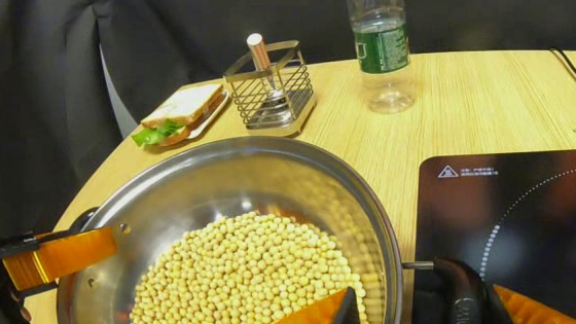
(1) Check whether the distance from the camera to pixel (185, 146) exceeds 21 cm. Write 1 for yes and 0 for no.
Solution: 1
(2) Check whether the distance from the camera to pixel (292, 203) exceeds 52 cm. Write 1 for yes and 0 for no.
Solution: 0
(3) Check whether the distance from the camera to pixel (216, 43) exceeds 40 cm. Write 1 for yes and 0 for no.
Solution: 1
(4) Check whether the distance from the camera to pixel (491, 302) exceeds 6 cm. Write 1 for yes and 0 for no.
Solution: 1
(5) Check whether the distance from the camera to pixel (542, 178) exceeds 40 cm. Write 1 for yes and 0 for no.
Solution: 0
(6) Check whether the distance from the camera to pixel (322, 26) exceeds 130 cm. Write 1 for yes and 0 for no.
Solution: 0
